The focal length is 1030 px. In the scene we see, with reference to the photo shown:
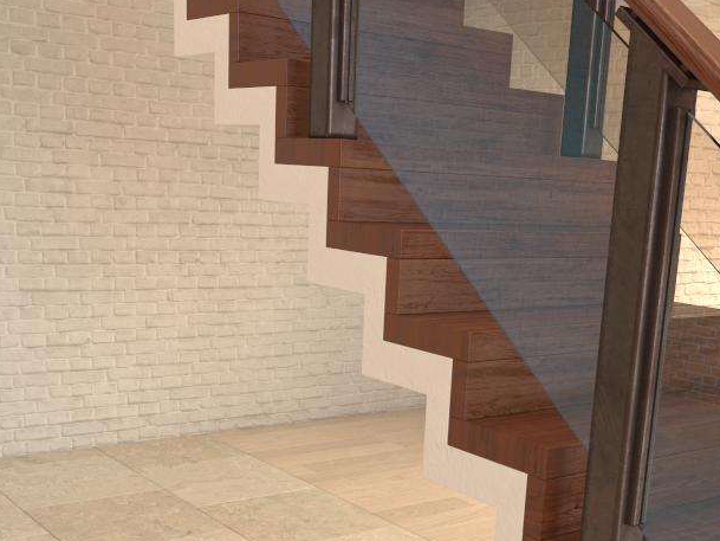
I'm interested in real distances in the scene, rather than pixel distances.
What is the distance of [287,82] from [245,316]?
3.84 meters

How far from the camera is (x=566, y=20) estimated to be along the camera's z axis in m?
1.99

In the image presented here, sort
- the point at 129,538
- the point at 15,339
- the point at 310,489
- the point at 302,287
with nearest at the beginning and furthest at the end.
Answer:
the point at 129,538 → the point at 310,489 → the point at 15,339 → the point at 302,287

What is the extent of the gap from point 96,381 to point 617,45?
4.59 m

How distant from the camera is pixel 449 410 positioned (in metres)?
2.19

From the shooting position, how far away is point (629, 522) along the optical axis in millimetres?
1824

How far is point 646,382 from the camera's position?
1799mm

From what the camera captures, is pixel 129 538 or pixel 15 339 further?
pixel 15 339

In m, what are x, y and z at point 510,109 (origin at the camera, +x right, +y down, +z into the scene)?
(0.30, -0.31, 2.11)

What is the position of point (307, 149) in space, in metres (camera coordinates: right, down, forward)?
(-0.12, -0.29, 2.63)

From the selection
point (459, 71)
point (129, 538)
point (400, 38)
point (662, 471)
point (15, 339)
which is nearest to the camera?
point (662, 471)

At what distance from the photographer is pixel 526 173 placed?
6.79 ft

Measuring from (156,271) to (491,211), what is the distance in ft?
13.7

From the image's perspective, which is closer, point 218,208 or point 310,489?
point 310,489

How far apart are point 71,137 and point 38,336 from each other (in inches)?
41.9

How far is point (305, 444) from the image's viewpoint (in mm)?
6166

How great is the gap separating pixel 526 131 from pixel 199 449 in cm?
429

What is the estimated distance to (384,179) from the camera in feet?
8.51

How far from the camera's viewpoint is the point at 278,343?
6.58 m

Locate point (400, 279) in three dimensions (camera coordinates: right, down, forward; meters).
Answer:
(0.09, 0.02, 2.34)

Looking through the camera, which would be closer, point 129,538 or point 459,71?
point 459,71

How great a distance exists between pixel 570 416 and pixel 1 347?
4.30 meters

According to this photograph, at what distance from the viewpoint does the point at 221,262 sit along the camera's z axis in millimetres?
6302
